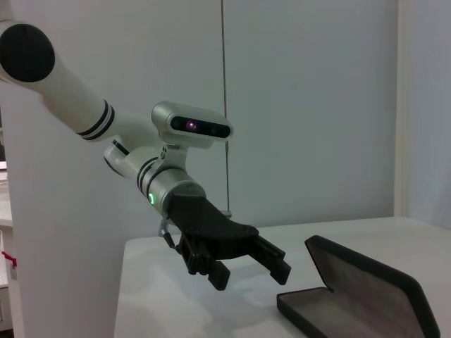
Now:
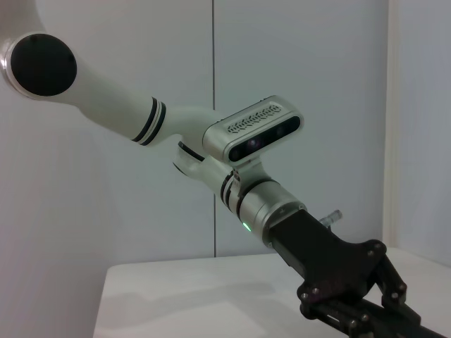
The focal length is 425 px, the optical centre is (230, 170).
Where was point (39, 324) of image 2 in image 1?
[61, 296]
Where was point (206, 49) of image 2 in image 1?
[216, 21]
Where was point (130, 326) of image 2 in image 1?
[152, 293]
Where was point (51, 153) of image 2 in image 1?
[66, 130]
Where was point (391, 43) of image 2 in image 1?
[402, 10]
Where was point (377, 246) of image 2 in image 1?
moved
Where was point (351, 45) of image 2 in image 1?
[361, 13]
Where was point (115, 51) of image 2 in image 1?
[125, 25]
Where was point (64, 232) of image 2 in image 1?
[82, 207]
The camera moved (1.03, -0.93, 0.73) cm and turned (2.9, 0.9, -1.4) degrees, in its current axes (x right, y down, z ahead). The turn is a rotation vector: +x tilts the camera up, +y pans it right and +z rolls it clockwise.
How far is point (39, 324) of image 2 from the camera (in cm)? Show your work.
In image 1: (61, 296)
Lens distortion: small
With the camera's turn undone = (61, 296) rotated by (-2.9, -0.9, 1.4) degrees = (47, 316)
Parallax in x = 47 - 39 = 8 px, too small to triangulate
Depth by eye: about 73.8 cm
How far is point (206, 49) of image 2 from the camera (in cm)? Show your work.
In image 1: (216, 21)
Lens distortion: small
With the camera's turn undone = (216, 21) rotated by (-2.9, -0.9, 1.4) degrees = (213, 44)
Parallax in x = 213 - 206 = 7 px, too small to triangulate
Depth by eye: about 75.5 cm
